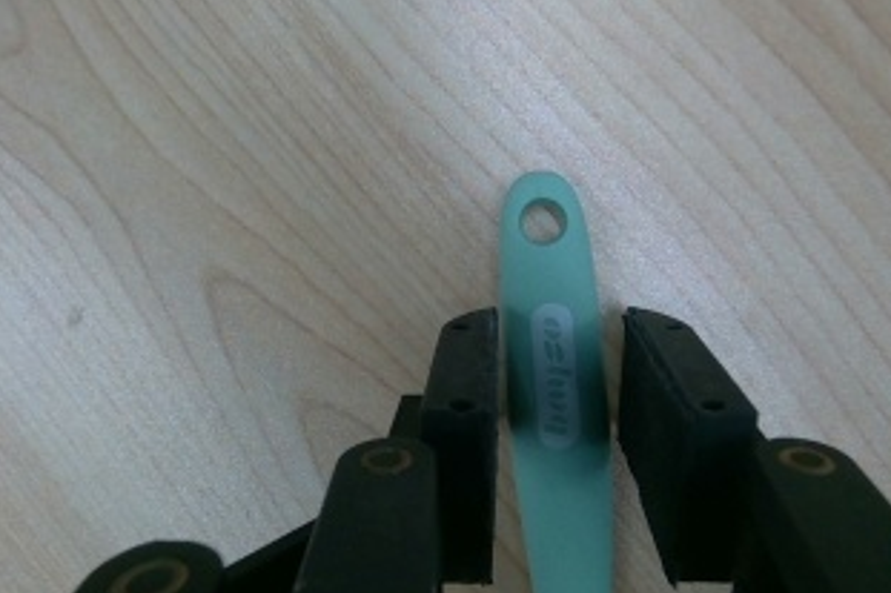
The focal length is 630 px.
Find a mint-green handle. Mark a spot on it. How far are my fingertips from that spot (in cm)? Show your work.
Where the fingertips would meet: pixel (558, 356), depth ~ 11.2 cm
Mint-green handle: pixel (548, 296), depth ~ 9.2 cm
Forward = object depth - fingertip depth = 9.2 - 11.2 = -2.0 cm
Right of the fingertips ~ -0.3 cm
Down from the fingertips ~ -1.0 cm
Distance = sqrt(forward**2 + right**2 + down**2) = sqrt((-2.0)**2 + (-0.3)**2 + (-1.0)**2) = 2.3 cm
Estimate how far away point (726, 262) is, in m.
0.113
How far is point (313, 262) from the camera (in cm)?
11.3
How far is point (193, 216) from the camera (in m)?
0.112
